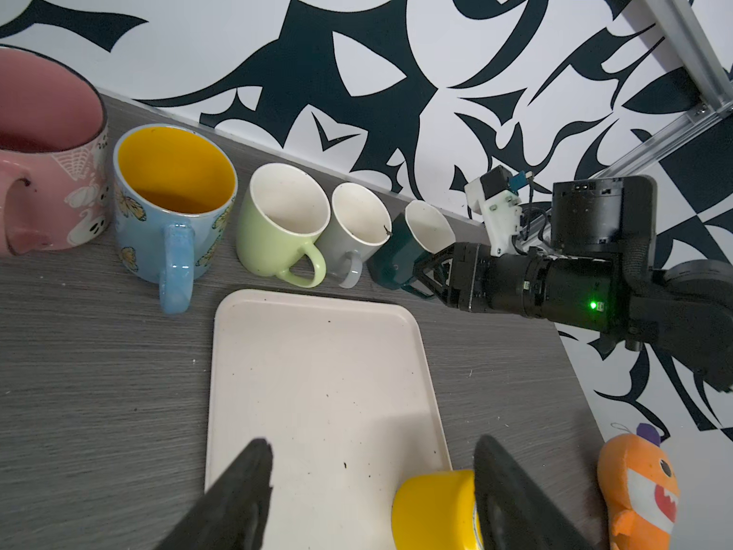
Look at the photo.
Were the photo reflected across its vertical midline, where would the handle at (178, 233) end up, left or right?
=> right
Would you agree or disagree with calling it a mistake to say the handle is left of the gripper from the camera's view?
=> disagree
